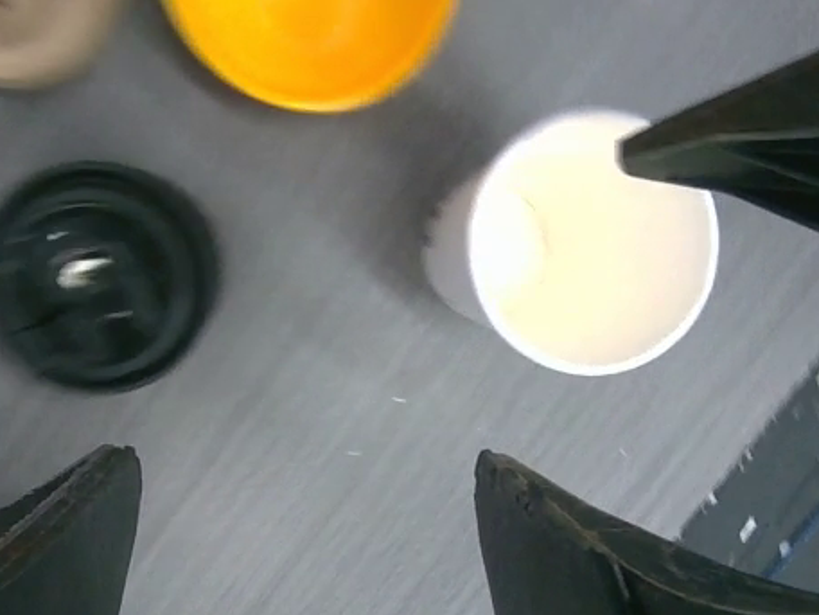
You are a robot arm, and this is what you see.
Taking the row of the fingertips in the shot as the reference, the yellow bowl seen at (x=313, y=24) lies above it.
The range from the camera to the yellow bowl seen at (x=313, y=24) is 29.7 centimetres.
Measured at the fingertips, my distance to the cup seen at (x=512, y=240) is 22.7 centimetres.
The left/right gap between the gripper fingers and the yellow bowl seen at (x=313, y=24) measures 0.2 centimetres to the right.
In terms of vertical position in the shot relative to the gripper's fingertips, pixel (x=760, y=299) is further up.
